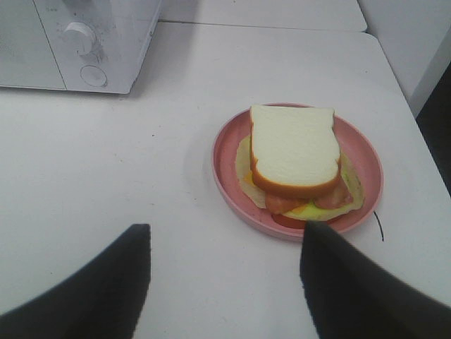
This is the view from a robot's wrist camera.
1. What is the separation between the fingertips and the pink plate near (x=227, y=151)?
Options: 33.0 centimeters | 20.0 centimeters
33.0 centimeters
